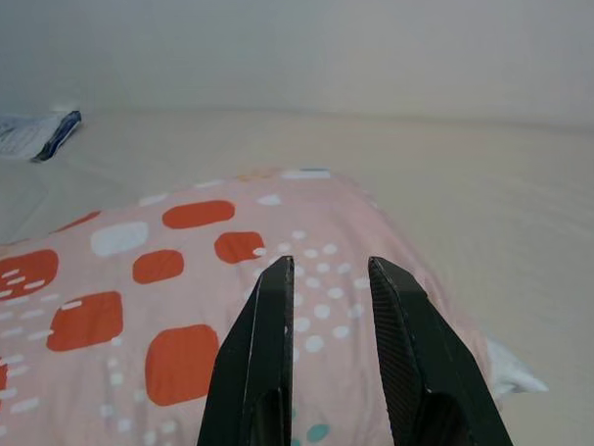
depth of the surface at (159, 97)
907 mm
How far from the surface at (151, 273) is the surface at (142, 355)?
76 mm
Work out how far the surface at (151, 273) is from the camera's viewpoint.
349 mm
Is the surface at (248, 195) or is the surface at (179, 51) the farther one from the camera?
the surface at (179, 51)
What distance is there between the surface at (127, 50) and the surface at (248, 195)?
623 mm
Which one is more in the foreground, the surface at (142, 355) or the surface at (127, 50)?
the surface at (142, 355)
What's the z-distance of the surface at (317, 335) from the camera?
318 mm
